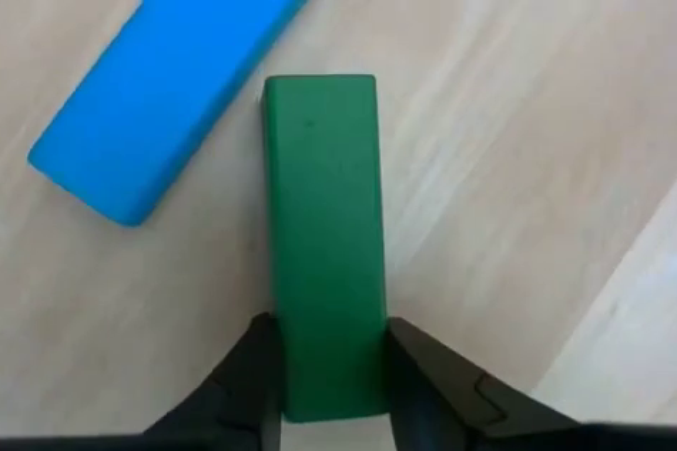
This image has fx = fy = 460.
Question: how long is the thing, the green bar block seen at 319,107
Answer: 7.1 cm

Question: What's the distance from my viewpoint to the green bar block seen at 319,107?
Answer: 9.5 cm

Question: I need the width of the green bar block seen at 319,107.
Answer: 2.3 cm

